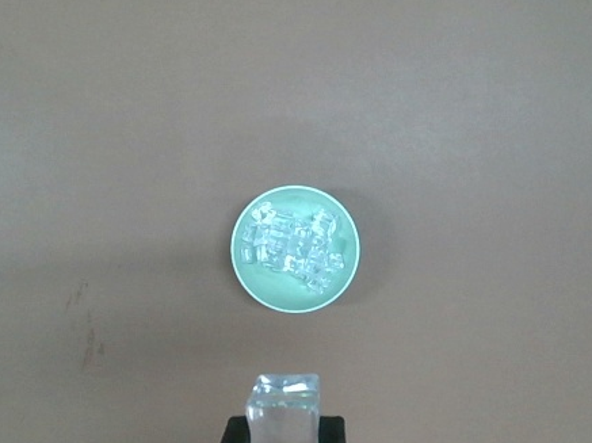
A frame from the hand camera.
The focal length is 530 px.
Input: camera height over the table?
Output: About 0.594 metres
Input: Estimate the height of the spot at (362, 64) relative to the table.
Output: About 0.000 metres
